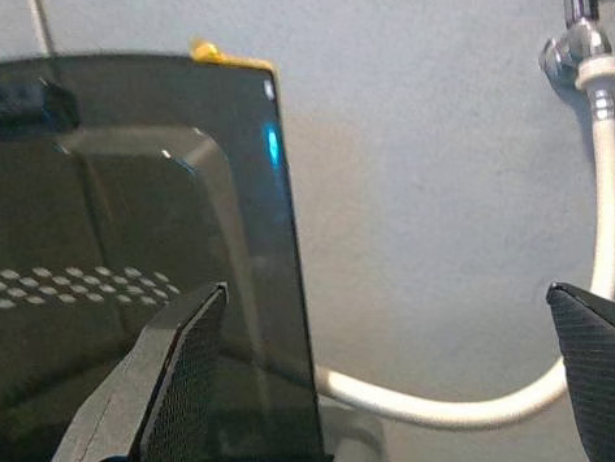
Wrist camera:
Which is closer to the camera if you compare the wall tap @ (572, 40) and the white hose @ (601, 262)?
Of the wall tap @ (572, 40) and the white hose @ (601, 262), nearest the camera position is the white hose.

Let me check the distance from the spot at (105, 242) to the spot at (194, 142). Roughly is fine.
Straight-line distance, the spot at (105, 242) to the spot at (194, 142): 9 cm.

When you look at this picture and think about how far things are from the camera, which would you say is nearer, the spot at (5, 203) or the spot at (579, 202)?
Between the spot at (579, 202) and the spot at (5, 203), the nearer to the camera turns out to be the spot at (5, 203).

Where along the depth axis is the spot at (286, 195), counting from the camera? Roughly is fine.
The z-distance from the camera to the spot at (286, 195) is 33 cm.

